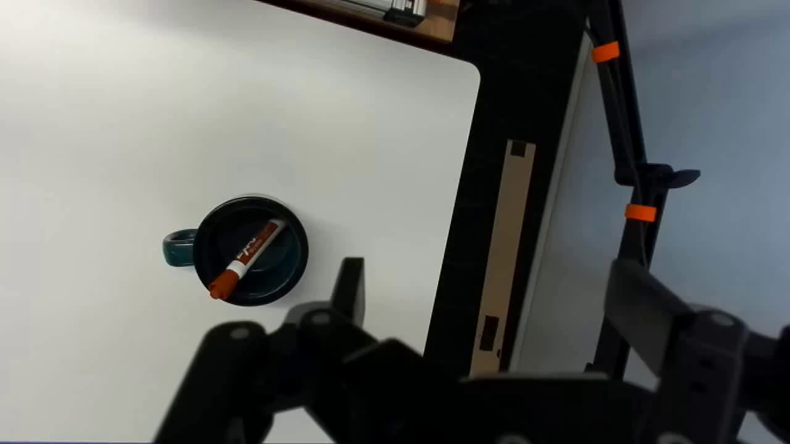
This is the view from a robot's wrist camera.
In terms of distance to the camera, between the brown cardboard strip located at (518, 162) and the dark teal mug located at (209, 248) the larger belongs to the brown cardboard strip.
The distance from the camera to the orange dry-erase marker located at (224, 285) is 406 millimeters.
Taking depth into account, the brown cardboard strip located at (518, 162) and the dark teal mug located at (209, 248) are 1179 millimeters apart.
